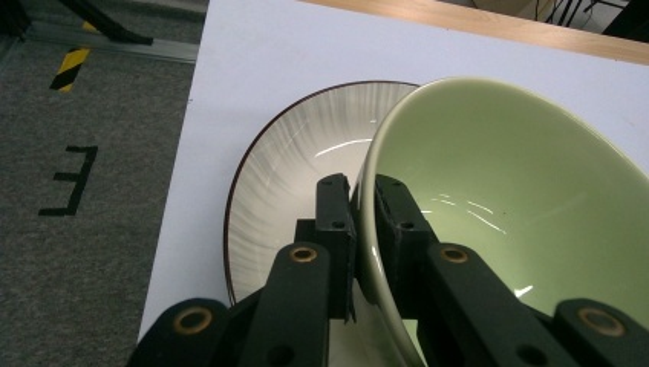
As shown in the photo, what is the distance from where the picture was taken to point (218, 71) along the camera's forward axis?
19.9 cm

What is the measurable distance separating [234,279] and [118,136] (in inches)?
36.21

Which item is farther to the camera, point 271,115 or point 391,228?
point 271,115

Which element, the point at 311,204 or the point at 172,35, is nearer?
the point at 311,204

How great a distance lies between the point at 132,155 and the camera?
2.769 ft

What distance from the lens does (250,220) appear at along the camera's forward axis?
0.13 metres

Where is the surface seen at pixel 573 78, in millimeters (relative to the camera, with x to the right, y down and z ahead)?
(227, -94, 298)

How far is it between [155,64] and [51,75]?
0.27m

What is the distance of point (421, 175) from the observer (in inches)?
5.43

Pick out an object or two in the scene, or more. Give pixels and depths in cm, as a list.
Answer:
- plate (282, 175): 15.2 cm
- green bowl (507, 201): 13.0 cm

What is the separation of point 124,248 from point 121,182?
0.568 feet

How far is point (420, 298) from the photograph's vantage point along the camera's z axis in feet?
0.24

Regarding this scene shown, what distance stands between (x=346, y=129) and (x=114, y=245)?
0.74 meters

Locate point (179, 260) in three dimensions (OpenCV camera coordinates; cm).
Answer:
(-5.9, 3.2, 13.5)

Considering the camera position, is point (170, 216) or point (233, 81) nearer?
point (170, 216)

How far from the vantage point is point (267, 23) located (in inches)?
9.26

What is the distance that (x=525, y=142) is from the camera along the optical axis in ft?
0.39

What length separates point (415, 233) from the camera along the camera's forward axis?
72 mm
